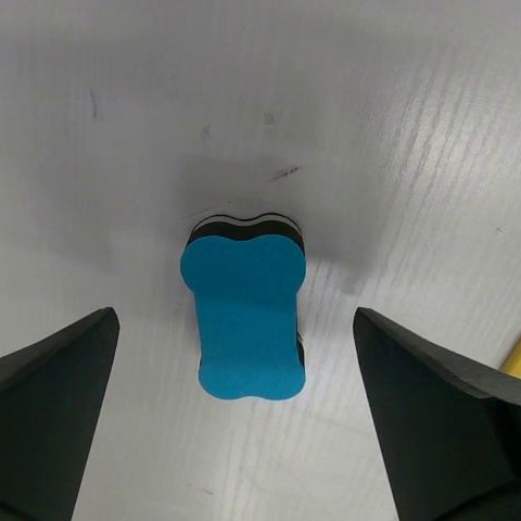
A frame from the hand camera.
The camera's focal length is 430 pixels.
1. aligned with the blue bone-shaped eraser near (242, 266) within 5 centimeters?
yes
